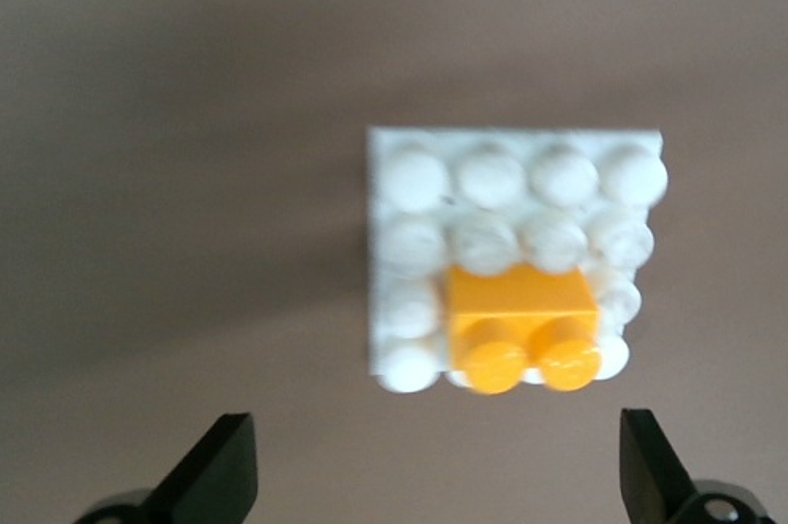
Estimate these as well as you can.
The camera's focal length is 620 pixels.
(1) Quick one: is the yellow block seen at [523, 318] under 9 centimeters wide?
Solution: yes
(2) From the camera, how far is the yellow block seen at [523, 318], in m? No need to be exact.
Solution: 0.25
